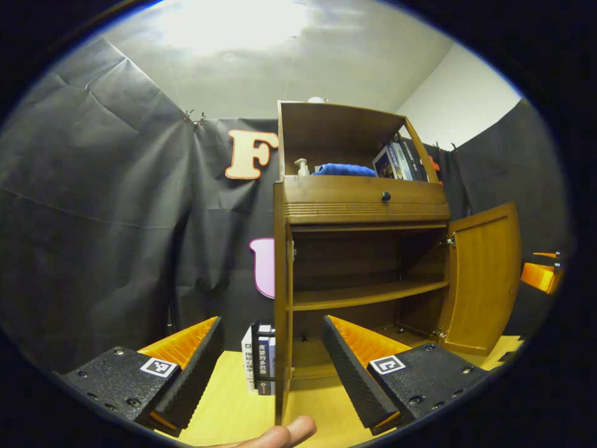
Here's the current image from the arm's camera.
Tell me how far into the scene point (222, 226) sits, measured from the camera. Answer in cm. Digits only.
77.5
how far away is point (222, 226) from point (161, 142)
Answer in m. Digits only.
0.483
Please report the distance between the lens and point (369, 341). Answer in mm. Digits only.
102
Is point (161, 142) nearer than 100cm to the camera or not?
yes
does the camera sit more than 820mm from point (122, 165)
no
